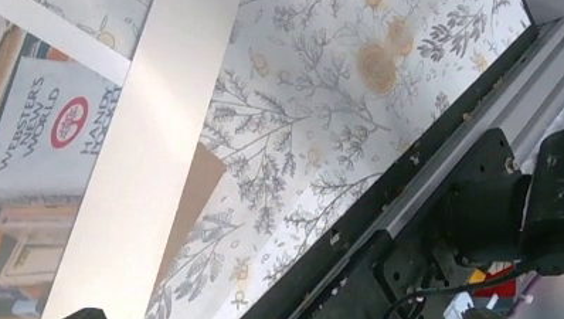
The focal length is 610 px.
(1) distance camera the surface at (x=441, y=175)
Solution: about 475 mm
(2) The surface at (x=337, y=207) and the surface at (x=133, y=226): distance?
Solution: about 150 mm
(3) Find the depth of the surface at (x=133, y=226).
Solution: about 320 mm
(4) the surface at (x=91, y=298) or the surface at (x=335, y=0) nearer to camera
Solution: the surface at (x=91, y=298)
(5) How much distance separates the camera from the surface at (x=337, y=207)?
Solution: about 415 mm
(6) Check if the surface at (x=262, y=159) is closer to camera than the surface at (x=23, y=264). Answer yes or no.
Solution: no
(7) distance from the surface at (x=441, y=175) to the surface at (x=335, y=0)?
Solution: about 154 mm
